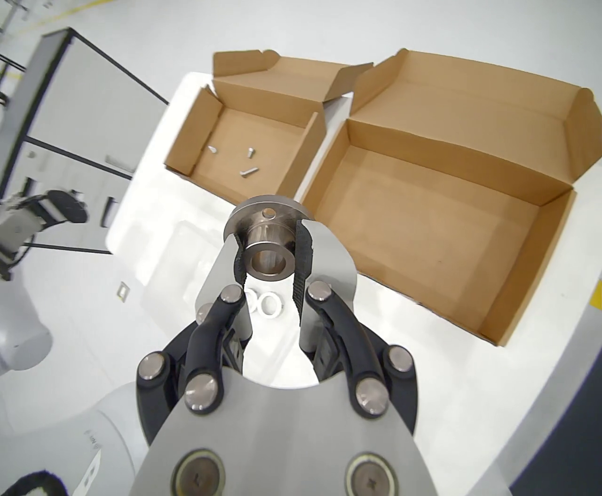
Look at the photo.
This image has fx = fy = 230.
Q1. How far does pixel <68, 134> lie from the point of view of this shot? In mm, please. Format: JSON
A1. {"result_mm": 729}

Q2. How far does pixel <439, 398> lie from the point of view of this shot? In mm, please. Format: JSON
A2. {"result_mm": 308}

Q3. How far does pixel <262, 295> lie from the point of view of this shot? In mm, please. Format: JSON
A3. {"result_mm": 436}

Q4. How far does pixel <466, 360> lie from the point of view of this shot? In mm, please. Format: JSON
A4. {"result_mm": 301}

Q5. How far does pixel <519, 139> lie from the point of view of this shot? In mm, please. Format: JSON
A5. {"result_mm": 287}

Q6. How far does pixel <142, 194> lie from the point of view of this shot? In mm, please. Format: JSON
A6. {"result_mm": 651}

